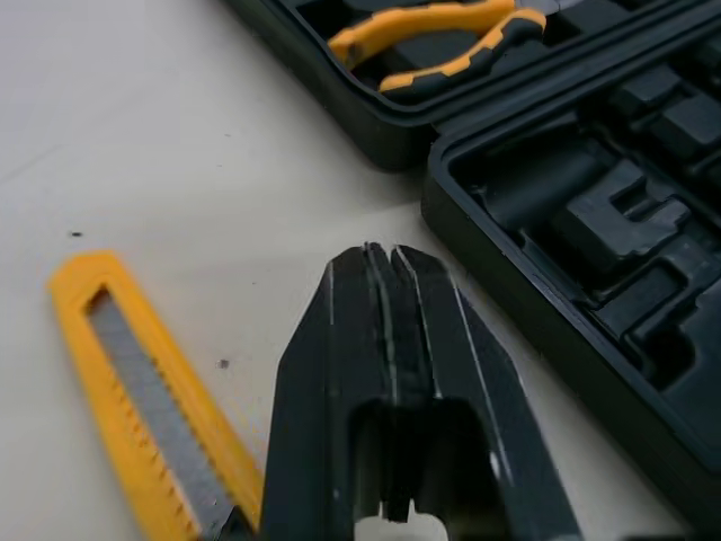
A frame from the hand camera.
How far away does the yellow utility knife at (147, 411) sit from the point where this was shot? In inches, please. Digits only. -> 4.8
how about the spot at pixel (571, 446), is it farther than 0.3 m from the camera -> No.
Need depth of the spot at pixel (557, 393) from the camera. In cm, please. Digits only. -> 12.9
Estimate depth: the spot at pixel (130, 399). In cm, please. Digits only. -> 12.5
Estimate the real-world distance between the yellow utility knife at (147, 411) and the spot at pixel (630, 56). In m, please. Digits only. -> 0.222
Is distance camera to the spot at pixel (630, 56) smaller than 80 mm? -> No.
